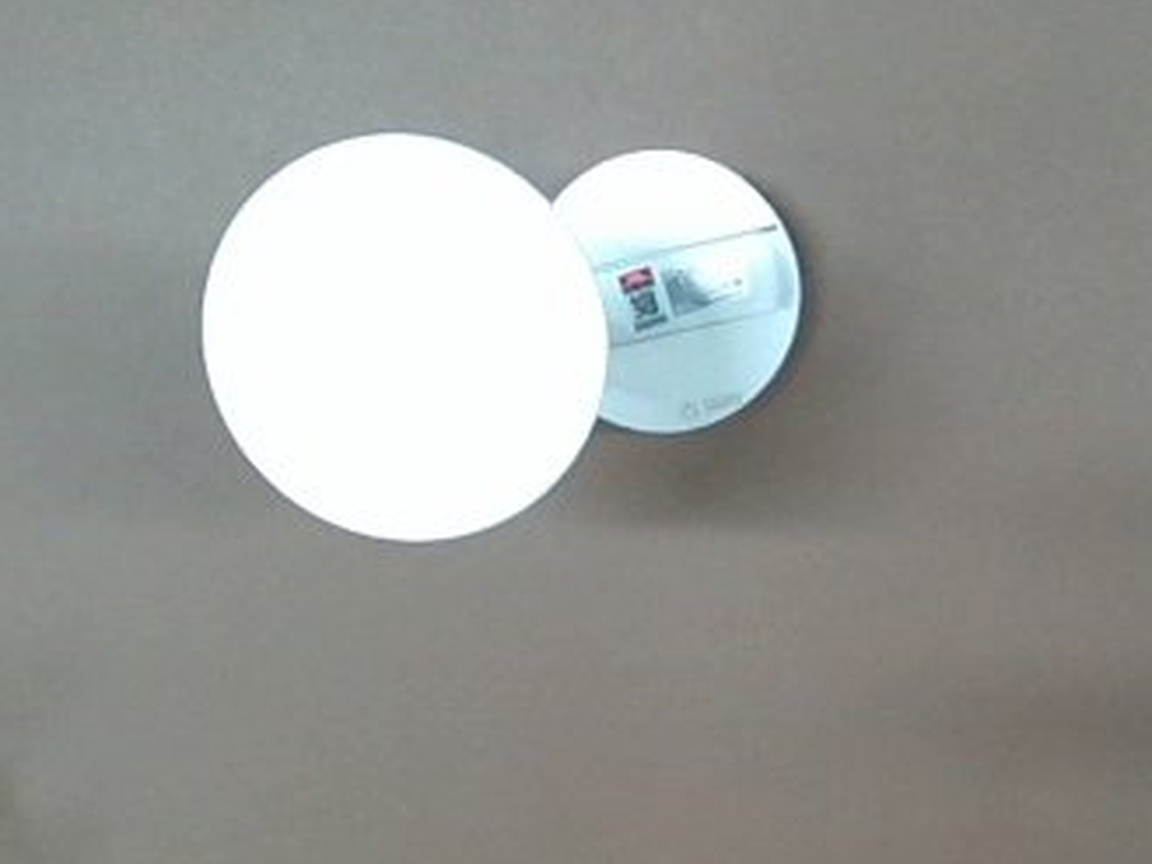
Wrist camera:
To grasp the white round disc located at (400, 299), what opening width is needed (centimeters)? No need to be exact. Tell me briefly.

Probably around 11 centimeters.

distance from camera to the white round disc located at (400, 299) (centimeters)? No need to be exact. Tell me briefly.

Close to 39 centimeters.

